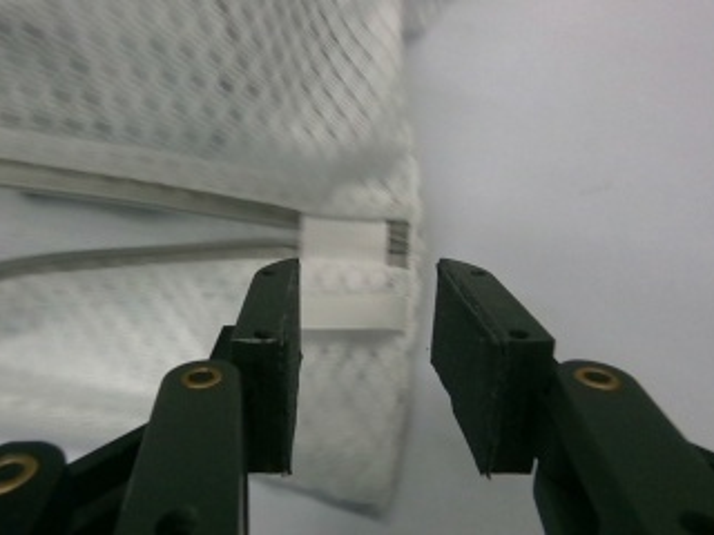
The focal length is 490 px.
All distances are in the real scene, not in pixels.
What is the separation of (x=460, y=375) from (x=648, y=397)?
1.10 inches

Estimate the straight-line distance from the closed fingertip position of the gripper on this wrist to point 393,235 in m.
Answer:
0.037

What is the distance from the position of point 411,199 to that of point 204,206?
2.59 inches

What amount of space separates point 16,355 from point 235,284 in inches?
2.47

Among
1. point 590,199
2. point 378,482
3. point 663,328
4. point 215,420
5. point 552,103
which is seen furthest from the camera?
point 552,103

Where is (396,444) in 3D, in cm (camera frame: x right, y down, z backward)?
(0.9, 4.0, -10.9)

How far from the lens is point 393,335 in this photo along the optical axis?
0.421 ft

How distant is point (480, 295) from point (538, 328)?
0.013 meters

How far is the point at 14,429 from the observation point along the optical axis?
11.5 cm

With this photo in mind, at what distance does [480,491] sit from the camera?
12.3cm

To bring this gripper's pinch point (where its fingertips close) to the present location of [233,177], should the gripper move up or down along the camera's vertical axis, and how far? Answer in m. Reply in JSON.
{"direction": "up", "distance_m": 0.035}

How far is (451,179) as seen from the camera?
170 mm

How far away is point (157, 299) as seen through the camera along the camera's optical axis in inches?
5.44

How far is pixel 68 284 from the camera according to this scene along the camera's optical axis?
0.140 m

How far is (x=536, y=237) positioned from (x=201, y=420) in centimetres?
12.7

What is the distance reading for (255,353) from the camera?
72mm

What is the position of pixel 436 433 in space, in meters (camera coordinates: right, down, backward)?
(0.018, 0.038, -0.113)

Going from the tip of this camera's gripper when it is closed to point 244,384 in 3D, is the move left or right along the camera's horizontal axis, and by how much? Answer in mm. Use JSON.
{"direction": "left", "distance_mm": 19}

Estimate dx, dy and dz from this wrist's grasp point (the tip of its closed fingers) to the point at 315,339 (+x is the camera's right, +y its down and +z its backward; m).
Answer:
(-0.013, 0.013, -0.018)

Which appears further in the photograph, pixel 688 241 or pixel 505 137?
pixel 505 137

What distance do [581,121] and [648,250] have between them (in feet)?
0.208

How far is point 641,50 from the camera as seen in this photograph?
22.5cm

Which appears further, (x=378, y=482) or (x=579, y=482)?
(x=378, y=482)

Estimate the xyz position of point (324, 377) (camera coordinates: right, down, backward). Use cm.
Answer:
(-0.8, 2.8, -12.2)

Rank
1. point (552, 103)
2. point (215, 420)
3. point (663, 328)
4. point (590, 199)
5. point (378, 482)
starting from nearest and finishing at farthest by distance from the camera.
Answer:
1. point (215, 420)
2. point (378, 482)
3. point (663, 328)
4. point (590, 199)
5. point (552, 103)

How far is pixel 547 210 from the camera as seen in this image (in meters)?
0.164

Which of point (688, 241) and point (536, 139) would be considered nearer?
point (688, 241)
